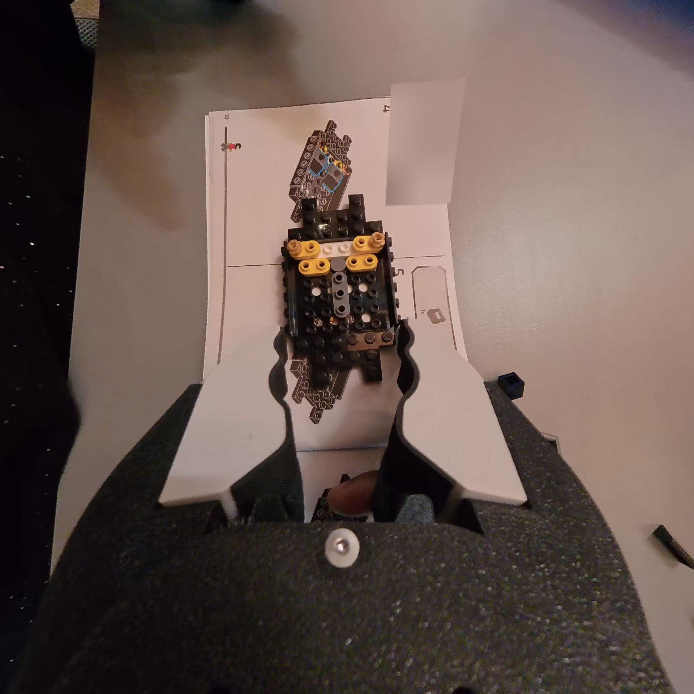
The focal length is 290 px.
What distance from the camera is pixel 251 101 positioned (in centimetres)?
16.7

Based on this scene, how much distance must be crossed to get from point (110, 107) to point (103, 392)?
16.4 centimetres

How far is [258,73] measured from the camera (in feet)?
0.556

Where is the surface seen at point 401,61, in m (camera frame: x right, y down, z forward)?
(0.031, -0.165, 0.169)

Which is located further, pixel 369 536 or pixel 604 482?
pixel 604 482

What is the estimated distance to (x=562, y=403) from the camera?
0.463 feet

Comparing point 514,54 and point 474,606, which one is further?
point 514,54

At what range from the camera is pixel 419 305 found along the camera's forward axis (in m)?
0.148

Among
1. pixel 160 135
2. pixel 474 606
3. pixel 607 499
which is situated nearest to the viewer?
pixel 474 606

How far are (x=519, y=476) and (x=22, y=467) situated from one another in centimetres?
21.3

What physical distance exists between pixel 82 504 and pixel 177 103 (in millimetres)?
219

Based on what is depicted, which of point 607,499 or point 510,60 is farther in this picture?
point 510,60

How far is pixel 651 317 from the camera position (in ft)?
0.477

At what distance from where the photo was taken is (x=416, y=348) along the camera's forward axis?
0.348ft

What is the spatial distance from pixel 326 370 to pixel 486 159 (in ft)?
0.473

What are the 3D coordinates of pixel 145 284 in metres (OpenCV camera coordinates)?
(-0.106, -0.033, 0.154)

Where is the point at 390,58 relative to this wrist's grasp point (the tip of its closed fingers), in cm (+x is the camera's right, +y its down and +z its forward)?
(2.6, -15.8, 2.5)

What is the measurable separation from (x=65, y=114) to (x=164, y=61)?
6.6 cm

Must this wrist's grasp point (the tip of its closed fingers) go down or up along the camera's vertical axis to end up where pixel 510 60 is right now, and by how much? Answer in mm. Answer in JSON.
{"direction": "up", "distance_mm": 154}

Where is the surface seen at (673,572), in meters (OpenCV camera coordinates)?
(0.145, 0.100, 0.129)

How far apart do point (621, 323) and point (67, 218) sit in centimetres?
29.9

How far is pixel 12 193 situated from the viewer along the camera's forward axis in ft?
0.515

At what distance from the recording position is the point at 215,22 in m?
0.175

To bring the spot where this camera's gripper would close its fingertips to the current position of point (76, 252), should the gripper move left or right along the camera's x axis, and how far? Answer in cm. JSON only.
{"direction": "left", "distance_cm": 14.8}

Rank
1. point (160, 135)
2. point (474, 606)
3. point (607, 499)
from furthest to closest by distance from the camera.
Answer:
point (160, 135), point (607, 499), point (474, 606)

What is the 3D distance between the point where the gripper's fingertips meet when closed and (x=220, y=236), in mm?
84

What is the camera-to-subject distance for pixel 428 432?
7.5cm
